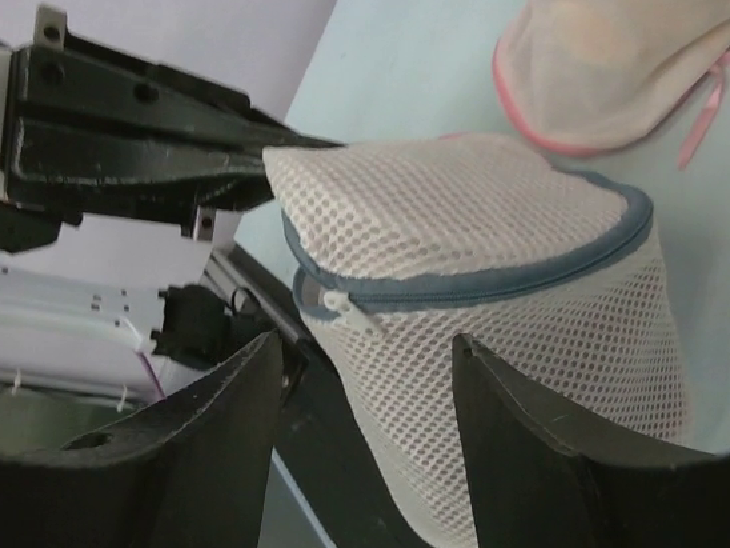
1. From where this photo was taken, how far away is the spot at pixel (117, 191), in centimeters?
Somewhere near 22.3 centimeters.
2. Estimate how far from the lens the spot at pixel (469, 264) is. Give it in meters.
Somewhere near 0.163 meters.
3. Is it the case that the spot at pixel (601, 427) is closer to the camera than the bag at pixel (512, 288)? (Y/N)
Y
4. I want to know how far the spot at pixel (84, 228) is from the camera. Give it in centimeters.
Around 80.8 centimeters.
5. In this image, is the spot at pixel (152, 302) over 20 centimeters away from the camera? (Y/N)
Y
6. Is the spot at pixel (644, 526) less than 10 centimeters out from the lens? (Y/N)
Y
